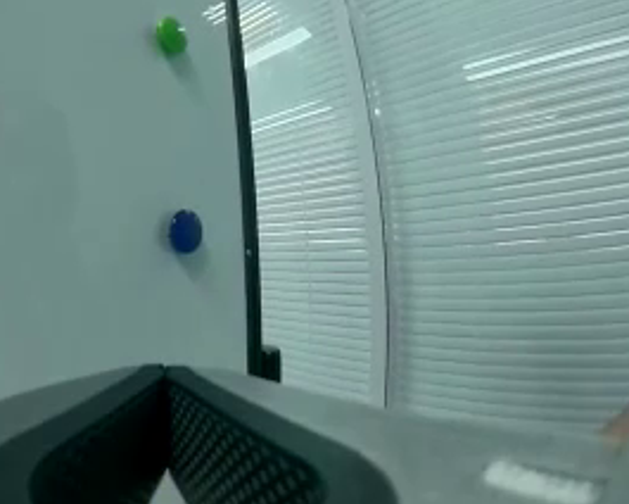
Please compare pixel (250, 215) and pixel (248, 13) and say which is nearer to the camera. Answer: pixel (250, 215)
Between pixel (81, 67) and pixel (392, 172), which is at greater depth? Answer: pixel (392, 172)
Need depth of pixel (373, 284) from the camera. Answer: 78.0cm
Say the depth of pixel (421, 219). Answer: 73.2cm
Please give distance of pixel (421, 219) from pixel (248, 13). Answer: 67.1cm
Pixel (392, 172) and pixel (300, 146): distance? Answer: 22.0cm
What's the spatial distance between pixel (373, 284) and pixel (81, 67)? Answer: 69.6cm
